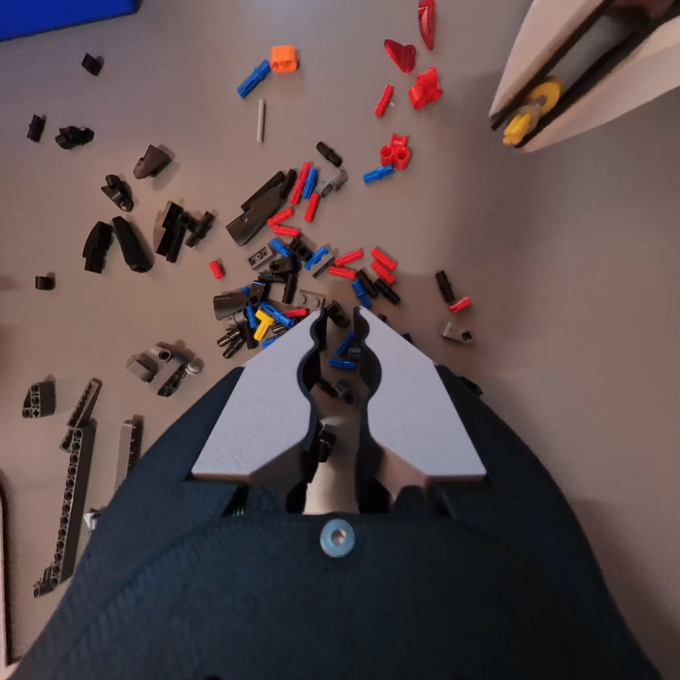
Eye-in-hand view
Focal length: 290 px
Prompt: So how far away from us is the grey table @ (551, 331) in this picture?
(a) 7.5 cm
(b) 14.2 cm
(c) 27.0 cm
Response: (b) 14.2 cm

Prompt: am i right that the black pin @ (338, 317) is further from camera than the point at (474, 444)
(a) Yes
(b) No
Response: (a) Yes

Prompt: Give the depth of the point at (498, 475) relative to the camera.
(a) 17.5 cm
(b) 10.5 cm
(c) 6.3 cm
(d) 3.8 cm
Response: (c) 6.3 cm

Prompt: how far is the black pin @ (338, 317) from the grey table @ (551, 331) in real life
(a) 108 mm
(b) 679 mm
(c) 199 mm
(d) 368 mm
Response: (a) 108 mm

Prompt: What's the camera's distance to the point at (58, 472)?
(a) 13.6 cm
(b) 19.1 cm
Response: (b) 19.1 cm

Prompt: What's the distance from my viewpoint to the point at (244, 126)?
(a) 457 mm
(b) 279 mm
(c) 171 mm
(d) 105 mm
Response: (c) 171 mm

